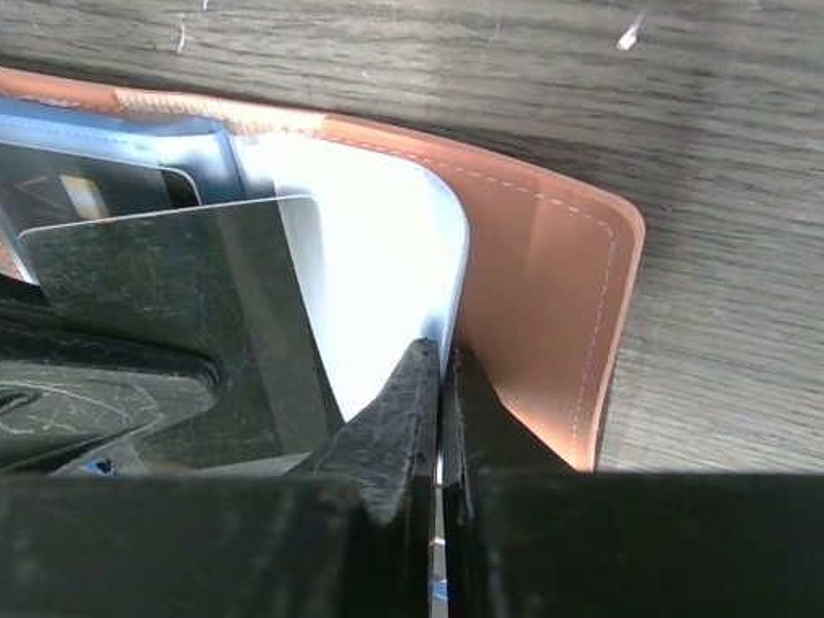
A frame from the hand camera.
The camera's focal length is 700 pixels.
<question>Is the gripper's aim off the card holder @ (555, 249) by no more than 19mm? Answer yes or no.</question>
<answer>no</answer>
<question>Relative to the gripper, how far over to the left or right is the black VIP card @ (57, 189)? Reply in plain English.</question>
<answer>It's 82mm left.</answer>
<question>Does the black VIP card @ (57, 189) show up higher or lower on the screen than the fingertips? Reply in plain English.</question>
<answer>In the image, the black VIP card @ (57, 189) appears higher than the fingertips.</answer>
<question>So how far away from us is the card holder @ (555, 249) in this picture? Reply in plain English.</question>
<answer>Approximately 123mm.</answer>
